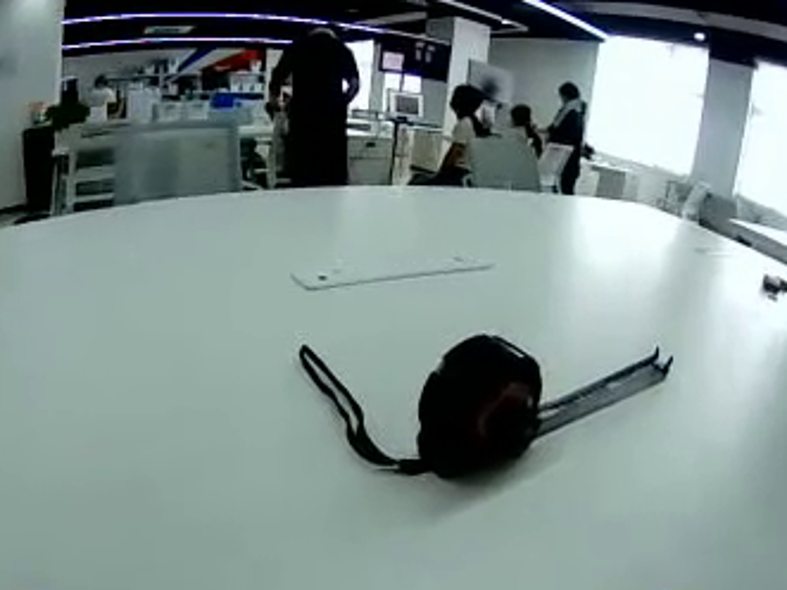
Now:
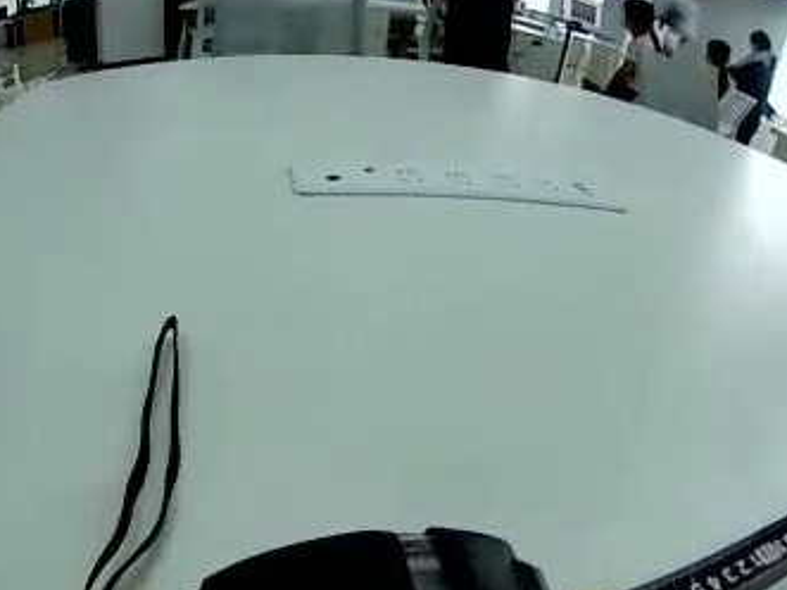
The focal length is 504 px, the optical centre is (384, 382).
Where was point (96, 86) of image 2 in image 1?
[72, 227]
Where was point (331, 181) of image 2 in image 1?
[323, 280]
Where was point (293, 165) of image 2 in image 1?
[292, 273]
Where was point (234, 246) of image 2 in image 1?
[300, 316]
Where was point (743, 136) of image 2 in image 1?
[567, 183]
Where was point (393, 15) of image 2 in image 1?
[242, 139]
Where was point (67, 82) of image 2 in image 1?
[33, 225]
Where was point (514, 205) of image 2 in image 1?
[429, 276]
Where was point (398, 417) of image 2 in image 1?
[431, 366]
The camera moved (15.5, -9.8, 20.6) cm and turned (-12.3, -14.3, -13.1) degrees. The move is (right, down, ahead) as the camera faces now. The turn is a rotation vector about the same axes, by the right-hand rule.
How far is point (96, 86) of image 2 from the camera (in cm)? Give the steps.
In image 1: (72, 227)
Lens distortion: too large to triangulate
Depth by eye ≈ 57.9 cm
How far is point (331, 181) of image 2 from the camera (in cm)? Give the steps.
In image 1: (323, 280)
Lens distortion: too large to triangulate
Depth by eye ≈ 35.0 cm
